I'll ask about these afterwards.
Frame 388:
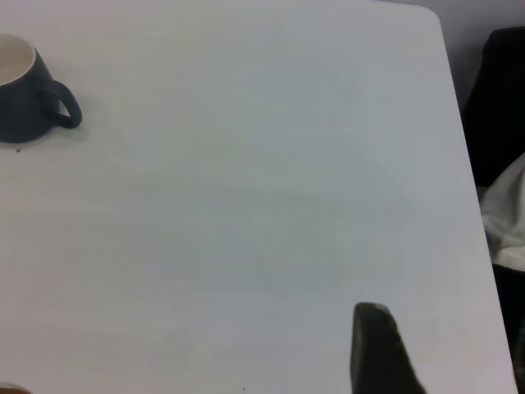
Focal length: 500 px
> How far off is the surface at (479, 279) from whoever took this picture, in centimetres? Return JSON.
{"estimate_cm": 53.1}
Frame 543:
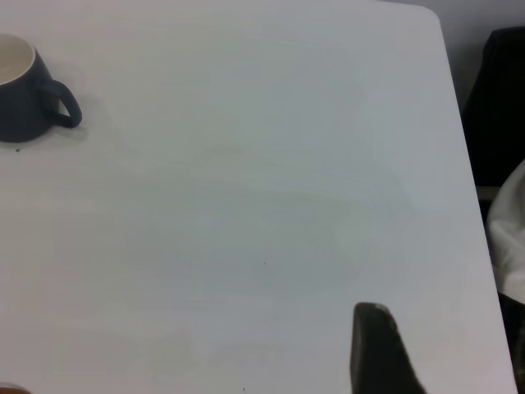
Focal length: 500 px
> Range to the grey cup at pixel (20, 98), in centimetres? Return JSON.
{"estimate_cm": 51.1}
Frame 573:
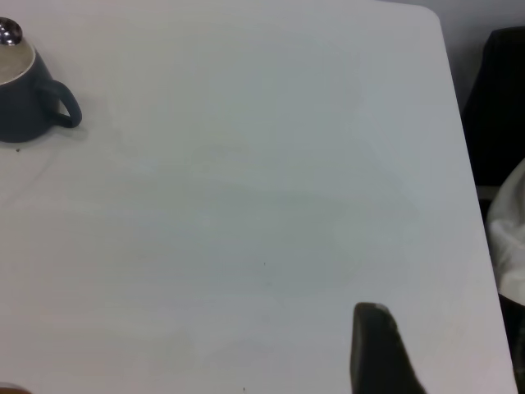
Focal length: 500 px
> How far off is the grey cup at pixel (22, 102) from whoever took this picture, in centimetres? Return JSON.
{"estimate_cm": 51.5}
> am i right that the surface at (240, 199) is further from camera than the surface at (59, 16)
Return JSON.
{"estimate": false}
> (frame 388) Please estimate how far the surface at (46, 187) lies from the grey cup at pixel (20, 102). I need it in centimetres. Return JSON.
{"estimate_cm": 9.1}
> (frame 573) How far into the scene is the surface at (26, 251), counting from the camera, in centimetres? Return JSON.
{"estimate_cm": 49.9}
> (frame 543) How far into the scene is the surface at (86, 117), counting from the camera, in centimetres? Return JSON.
{"estimate_cm": 59.2}
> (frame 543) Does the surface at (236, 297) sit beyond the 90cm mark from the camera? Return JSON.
{"estimate": false}
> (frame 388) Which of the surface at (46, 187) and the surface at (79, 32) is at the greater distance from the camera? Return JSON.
{"estimate": "surface at (79, 32)"}
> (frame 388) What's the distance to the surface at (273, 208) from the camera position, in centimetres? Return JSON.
{"estimate_cm": 55.2}
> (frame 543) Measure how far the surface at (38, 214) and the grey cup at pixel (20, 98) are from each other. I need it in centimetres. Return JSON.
{"estimate_cm": 11.9}
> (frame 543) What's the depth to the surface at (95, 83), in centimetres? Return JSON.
{"estimate_cm": 62.1}
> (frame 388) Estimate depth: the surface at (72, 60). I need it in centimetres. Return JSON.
{"estimate_cm": 63.8}
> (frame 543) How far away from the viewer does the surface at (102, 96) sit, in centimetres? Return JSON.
{"estimate_cm": 61.1}
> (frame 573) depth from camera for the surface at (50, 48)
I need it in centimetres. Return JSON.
{"estimate_cm": 64.5}
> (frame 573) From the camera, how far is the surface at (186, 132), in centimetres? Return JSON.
{"estimate_cm": 59.5}
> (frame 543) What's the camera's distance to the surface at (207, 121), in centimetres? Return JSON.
{"estimate_cm": 60.8}
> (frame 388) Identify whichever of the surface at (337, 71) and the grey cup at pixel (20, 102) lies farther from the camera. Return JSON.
{"estimate": "surface at (337, 71)"}
